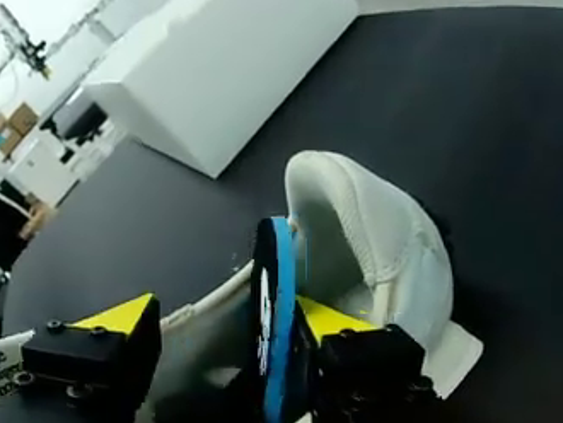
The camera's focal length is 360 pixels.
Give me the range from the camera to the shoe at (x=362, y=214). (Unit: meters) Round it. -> Around 0.10 m.
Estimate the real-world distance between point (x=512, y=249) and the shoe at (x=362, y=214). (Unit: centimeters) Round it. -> 12 cm
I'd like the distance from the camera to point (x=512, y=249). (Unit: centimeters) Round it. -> Depth: 17 cm.
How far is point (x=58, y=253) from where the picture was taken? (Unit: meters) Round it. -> Point (x=58, y=253) sits about 0.49 m away.
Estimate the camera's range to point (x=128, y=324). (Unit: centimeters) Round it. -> I'd say 9 cm.
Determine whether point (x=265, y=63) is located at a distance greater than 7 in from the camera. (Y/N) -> Y
